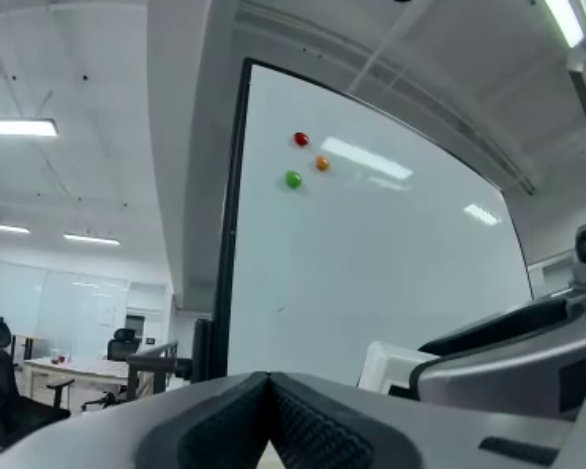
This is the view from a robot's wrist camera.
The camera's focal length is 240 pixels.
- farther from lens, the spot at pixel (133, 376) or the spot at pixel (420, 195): the spot at pixel (133, 376)
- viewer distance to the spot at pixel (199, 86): 1011 mm
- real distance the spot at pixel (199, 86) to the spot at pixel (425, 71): 2131 mm
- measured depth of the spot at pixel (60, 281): 3130 mm
